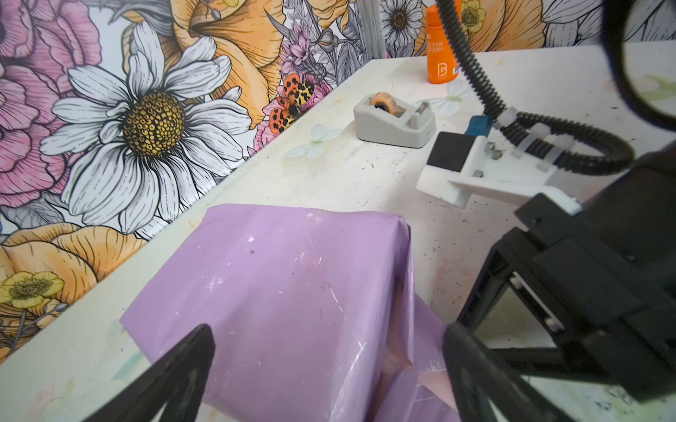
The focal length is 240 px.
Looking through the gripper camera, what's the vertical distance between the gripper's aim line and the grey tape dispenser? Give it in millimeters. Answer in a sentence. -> From the hand camera's perspective, the grey tape dispenser is offset from the gripper centerline by 32 millimetres up.
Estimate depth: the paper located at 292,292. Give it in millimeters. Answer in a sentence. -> The paper sits 157 millimetres from the camera.
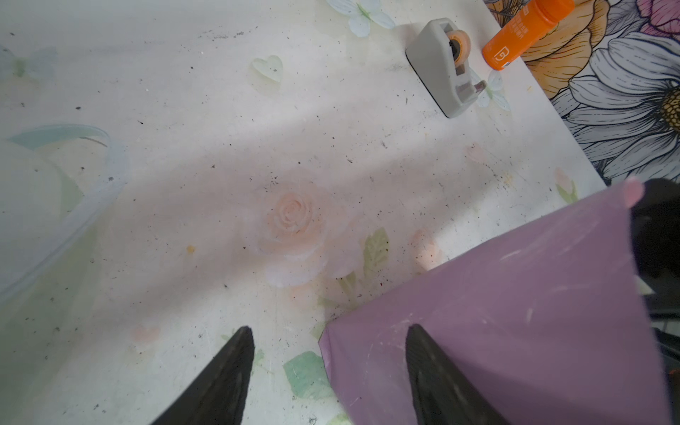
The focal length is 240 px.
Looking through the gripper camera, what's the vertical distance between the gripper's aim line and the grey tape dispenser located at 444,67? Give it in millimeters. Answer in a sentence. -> From the hand camera's perspective, the grey tape dispenser located at 444,67 is offset from the gripper centerline by 98 millimetres up.
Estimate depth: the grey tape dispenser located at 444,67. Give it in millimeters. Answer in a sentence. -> The grey tape dispenser located at 444,67 sits 321 millimetres from the camera.
